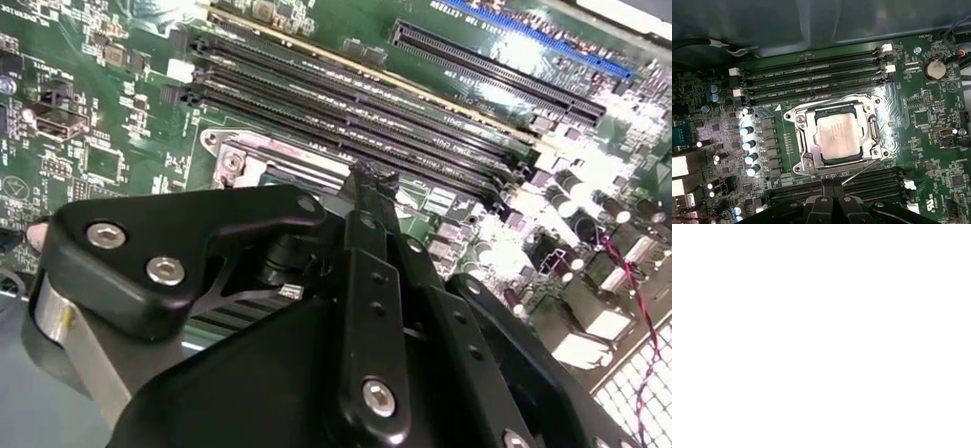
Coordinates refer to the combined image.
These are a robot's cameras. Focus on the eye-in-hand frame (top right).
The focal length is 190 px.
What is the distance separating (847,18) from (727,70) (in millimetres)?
128

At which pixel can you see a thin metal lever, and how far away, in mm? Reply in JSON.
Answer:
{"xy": [852, 176], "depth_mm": 192}

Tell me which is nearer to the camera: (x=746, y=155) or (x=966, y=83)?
(x=746, y=155)

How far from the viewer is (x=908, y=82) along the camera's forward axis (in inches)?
7.73

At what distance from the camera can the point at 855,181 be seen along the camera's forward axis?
0.193 meters

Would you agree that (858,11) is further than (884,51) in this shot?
No

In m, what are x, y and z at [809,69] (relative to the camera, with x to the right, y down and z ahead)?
(-0.011, -0.045, 0.188)

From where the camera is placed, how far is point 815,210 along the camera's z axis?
0.310 ft

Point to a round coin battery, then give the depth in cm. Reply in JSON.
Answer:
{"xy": [934, 70], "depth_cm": 19.1}

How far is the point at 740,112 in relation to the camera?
0.186 meters

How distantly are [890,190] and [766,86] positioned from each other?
0.167m

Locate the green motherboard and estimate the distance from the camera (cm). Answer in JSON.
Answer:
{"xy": [934, 153], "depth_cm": 19.9}

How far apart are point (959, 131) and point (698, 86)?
0.916ft

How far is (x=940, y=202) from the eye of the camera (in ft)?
0.654

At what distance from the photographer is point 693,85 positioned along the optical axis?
0.612ft

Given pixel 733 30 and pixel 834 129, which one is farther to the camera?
pixel 834 129

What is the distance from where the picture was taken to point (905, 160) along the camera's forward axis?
0.197m

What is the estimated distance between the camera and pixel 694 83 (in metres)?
0.186

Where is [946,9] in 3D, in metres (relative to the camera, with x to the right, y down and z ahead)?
(0.104, -0.086, 0.151)

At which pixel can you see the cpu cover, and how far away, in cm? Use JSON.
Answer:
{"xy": [872, 132], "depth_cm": 18.9}

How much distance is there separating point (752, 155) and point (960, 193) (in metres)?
0.227
